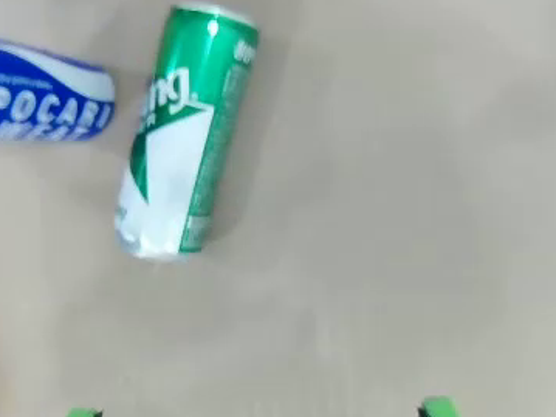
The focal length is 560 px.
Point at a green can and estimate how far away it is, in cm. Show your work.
Location: (186, 127)
Edge pixels: (151, 258), (218, 6)
Apparent size = √((218 - 151)² + (258 - 6)²) = 261 px
True size ≈ 13.5 cm
Depth = focal length · true size / apparent size = 560 · 13.5 / 261 = 29.0 cm
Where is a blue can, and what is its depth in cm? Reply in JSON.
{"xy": [8, 89], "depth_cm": 23.2}
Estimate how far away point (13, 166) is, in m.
0.361
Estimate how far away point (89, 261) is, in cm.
35.7
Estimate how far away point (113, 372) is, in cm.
36.6
